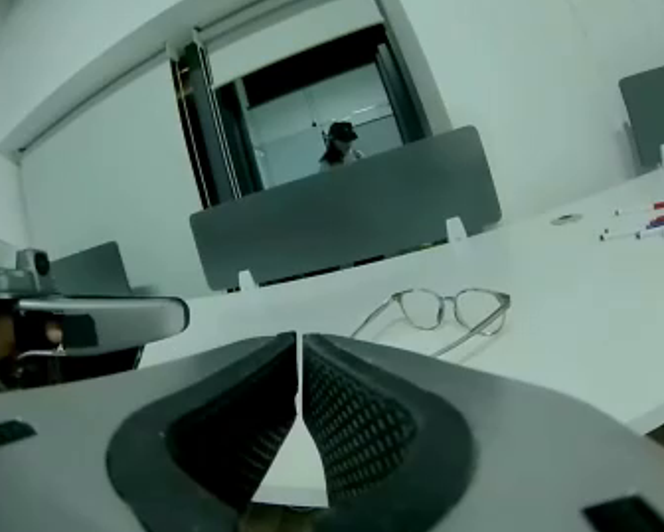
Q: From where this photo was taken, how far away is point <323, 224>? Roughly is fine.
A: Its depth is about 765 mm.
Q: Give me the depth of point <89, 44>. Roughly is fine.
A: Close to 814 mm.
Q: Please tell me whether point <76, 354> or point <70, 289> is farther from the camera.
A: Farther: point <70, 289>
